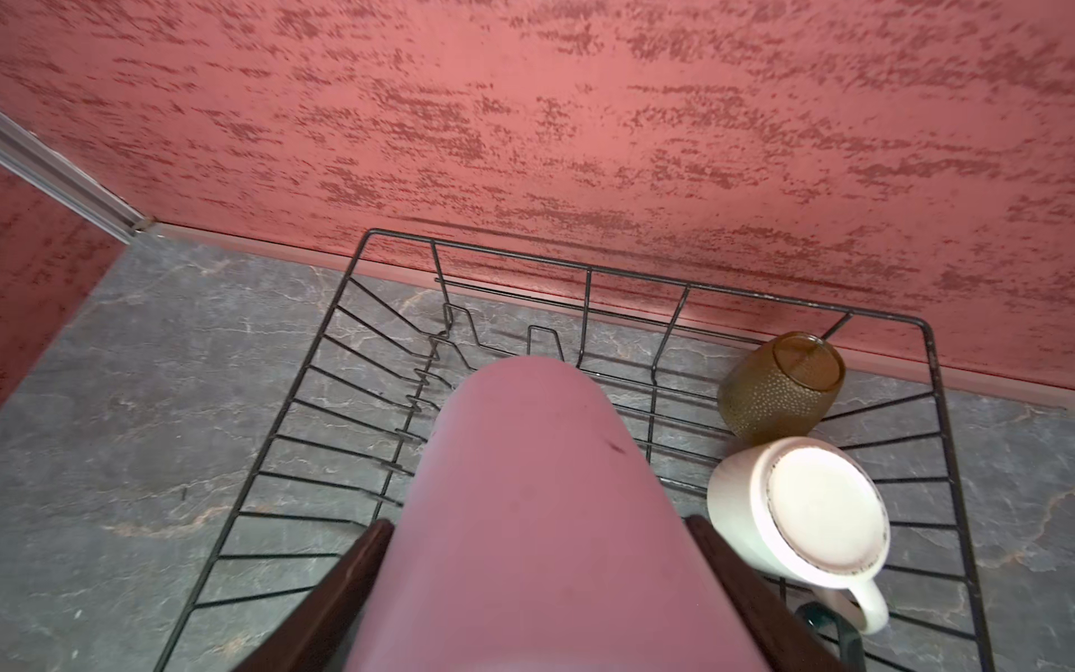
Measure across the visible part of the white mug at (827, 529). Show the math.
True size: about 8.1 cm
Edge pixels: (780, 576), (874, 483)
Size in the image = sqrt((874 - 780)^2 + (576 - 483)^2) = 132 px
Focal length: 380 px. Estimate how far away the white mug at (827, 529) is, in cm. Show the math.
Depth = focal length * true size / size in the image = 380 * 8.1 / 132 = 23.3 cm
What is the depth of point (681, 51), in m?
0.197
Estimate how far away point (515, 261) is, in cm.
40.5
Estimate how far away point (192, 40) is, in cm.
26.7
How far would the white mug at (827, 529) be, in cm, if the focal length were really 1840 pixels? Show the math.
Depth = focal length * true size / size in the image = 1840 * 8.1 / 132 = 112.9 cm
